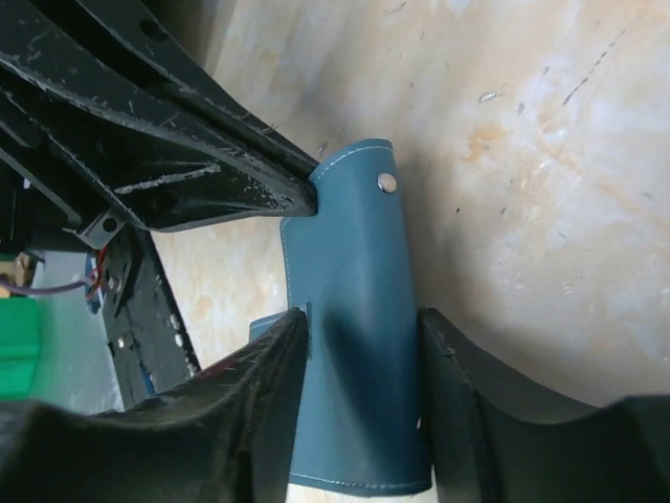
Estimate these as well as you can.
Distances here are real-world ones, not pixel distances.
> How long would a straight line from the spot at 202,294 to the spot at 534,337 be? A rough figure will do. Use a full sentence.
The segment joining the spot at 202,294 and the spot at 534,337 has a length of 224 mm.
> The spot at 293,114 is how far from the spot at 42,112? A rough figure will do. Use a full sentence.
From the spot at 42,112 to the spot at 293,114 it is 104 mm.
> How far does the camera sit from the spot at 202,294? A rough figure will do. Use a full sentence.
The estimated depth of the spot at 202,294 from the camera is 297 mm.
